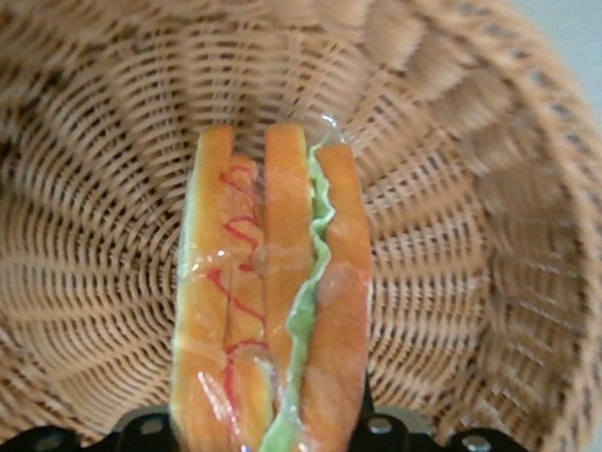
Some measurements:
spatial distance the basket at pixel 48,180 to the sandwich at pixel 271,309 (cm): 14.7
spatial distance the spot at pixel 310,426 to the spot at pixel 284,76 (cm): 13.6
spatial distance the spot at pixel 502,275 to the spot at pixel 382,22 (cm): 11.4
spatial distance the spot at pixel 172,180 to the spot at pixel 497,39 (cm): 13.4
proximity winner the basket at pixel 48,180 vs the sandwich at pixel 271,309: sandwich
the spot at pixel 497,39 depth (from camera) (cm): 16.2
